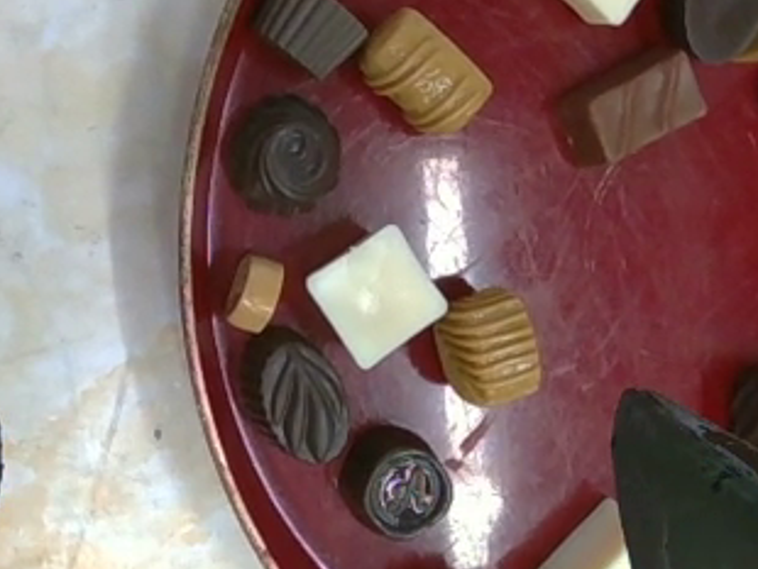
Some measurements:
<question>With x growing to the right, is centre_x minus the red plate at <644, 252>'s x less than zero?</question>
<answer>yes</answer>
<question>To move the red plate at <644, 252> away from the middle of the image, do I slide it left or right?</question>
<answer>right</answer>
